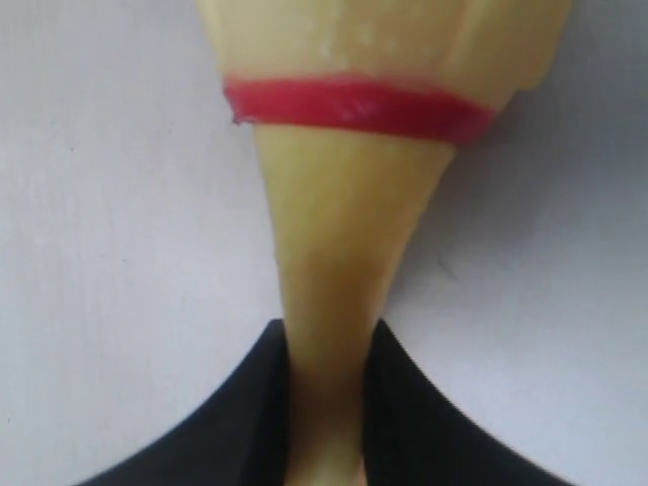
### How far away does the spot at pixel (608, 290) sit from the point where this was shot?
12.0 cm.

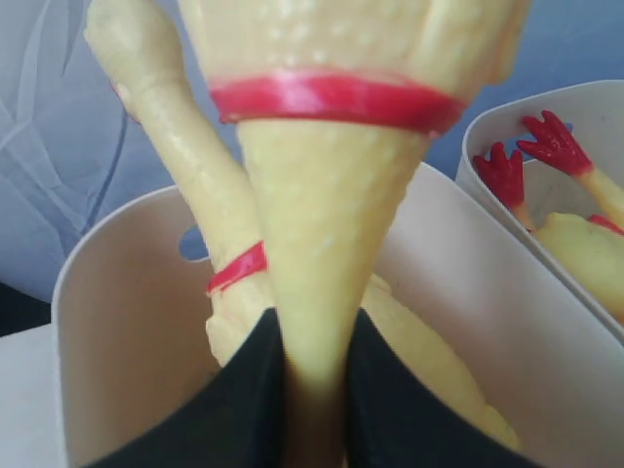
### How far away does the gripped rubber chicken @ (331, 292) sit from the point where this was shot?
9.2 cm.

